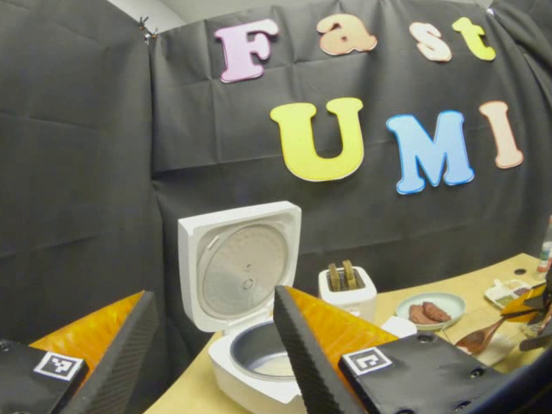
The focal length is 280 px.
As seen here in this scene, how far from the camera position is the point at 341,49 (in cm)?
92.1

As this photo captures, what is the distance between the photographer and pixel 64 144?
606 millimetres

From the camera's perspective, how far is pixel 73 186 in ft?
2.117

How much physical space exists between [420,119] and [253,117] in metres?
0.657

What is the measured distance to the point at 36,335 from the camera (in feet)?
1.440

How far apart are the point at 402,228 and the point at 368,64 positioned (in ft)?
2.335

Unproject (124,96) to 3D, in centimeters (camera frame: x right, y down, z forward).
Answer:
(-59.7, -50.5, 89.2)

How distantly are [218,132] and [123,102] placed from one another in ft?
1.385

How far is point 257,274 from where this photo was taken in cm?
52.5

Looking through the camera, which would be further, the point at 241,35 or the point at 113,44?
the point at 241,35

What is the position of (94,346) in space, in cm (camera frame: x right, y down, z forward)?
(-6.3, 6.6, 7.5)

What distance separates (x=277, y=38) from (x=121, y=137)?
2.689ft

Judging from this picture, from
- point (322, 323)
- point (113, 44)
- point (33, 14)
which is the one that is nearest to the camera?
point (322, 323)

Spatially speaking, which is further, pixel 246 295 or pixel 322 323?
pixel 246 295

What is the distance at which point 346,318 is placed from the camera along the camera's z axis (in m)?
0.113

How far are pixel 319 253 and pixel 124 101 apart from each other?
1.017 m

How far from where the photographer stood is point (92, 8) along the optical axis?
63.4cm

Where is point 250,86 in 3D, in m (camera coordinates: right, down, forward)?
(-0.084, -0.546, 0.995)

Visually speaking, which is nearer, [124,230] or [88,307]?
[88,307]

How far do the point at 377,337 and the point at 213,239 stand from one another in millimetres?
361

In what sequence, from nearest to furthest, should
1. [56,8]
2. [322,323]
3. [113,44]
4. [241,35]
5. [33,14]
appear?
[322,323] < [33,14] < [56,8] < [113,44] < [241,35]

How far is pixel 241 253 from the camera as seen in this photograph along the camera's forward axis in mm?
482

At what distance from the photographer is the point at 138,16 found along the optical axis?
40.25 inches
